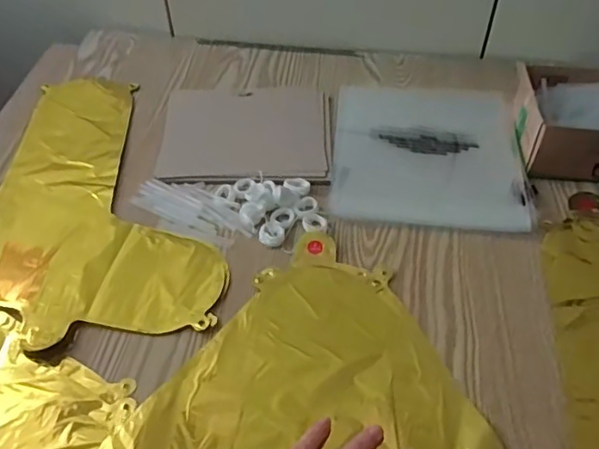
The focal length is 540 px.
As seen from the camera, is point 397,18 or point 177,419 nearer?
point 177,419

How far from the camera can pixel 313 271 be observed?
524 mm

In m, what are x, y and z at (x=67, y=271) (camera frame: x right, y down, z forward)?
(-0.224, 0.045, 0.524)

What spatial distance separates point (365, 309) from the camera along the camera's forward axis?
0.492 m

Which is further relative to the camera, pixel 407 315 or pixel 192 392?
pixel 407 315

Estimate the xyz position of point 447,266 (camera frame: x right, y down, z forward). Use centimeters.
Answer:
(14.5, 4.1, 53.2)

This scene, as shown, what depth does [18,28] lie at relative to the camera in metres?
1.164

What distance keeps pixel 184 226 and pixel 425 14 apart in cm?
49.0

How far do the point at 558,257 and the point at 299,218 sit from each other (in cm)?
25.9

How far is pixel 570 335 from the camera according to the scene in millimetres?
475

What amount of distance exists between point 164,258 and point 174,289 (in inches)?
1.68

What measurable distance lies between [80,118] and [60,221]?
176 mm

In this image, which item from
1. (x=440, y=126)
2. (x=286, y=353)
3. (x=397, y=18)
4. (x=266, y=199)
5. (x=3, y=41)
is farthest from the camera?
(x=3, y=41)

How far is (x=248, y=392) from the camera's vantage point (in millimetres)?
442

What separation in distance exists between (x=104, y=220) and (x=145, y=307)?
13.0 cm

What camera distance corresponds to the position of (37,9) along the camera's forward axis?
3.974ft

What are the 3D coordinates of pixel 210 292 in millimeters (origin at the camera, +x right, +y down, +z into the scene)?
(-83, 63, 506)

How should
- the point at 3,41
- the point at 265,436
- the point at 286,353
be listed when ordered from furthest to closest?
the point at 3,41 → the point at 286,353 → the point at 265,436

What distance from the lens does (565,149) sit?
0.597 m

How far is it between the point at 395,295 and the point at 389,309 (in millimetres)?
20

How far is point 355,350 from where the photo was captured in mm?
463

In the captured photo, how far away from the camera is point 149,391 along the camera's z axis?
44.5 cm

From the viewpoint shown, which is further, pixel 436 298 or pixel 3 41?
pixel 3 41
